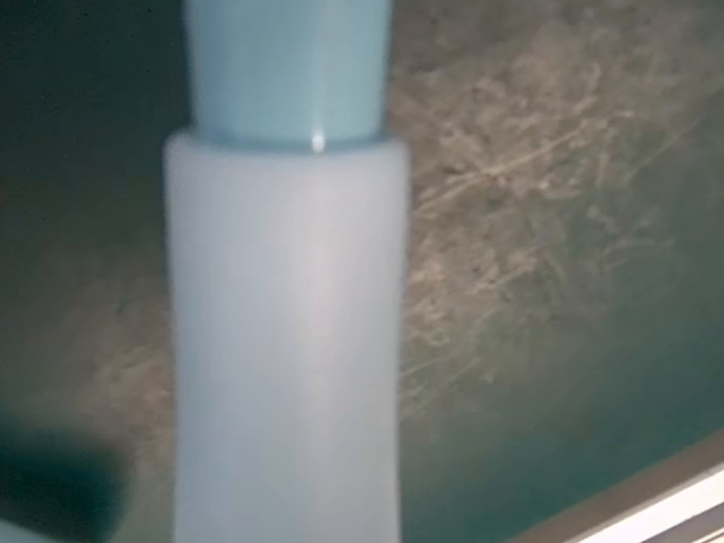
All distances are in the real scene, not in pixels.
[request] distance between the spot at <530, 410> and the spot at <499, 476>?
[reply] approx 1.8 cm
[request] Which is nearest the camera out of the spot at <3, 154> and the spot at <499, 476>?
[reply] The spot at <3, 154> is closest.
[request] Please report the distance between the lens and the spot at <550, 220>.
[reply] Depth: 14.0 cm.
[request] What's the distance from my viewpoint to the spot at <561, 452>?
[reply] The camera is 16.6 cm from the spot at <561, 452>.
[request] which of the spot at <530, 410> and the spot at <1, 278> does the camera see from farther away
[reply] It would be the spot at <530, 410>.
[request] Measure the straight-line distance from the spot at <509, 481> to the spot at <1, 278>.
[reply] ~12.0 cm
[request] How far does the camera sit from the spot at <509, 481>?
[reply] I'd estimate 16.9 cm.
